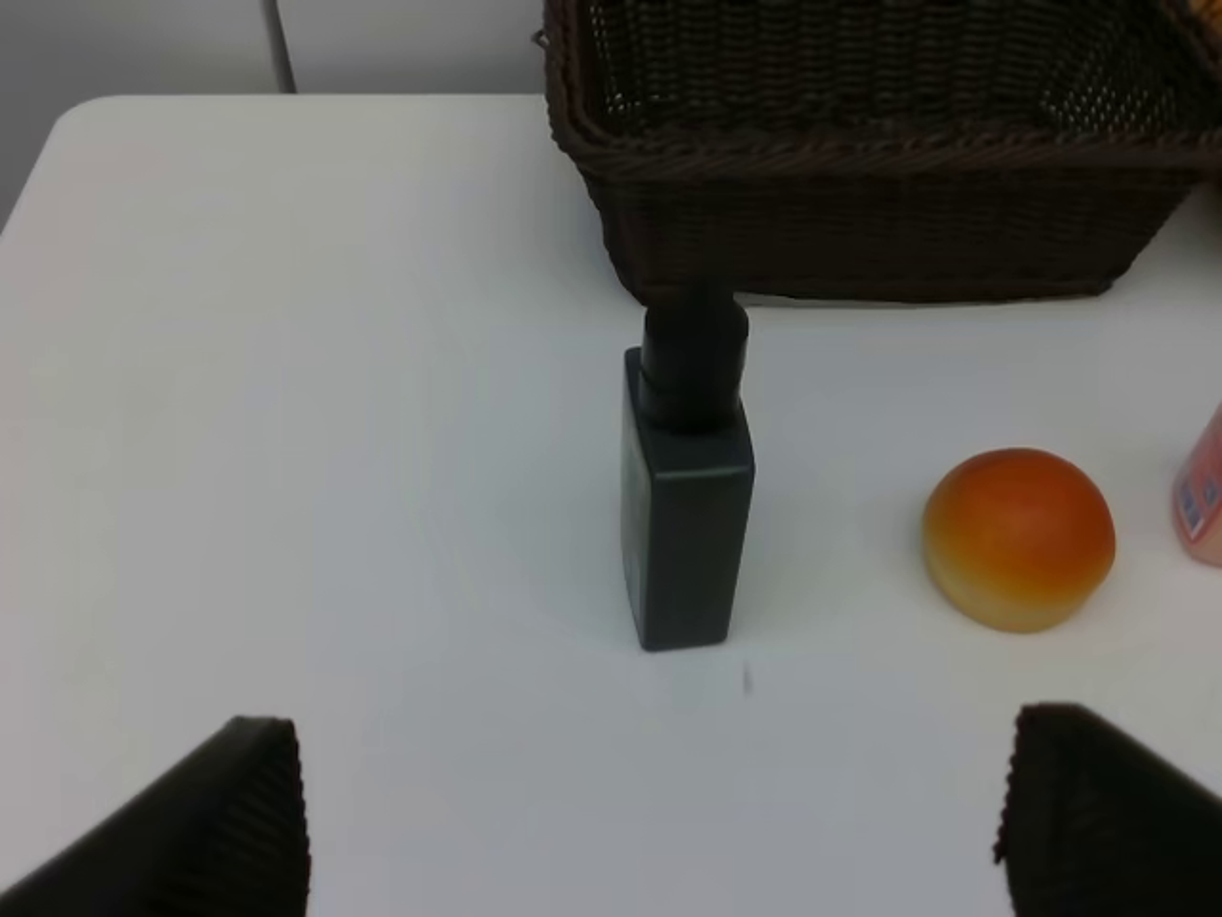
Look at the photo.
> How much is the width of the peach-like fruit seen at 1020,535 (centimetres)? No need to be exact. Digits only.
7
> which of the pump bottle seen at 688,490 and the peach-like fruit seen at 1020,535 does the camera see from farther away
peach-like fruit
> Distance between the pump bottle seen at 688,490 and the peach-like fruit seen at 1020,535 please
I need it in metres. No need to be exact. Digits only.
0.14
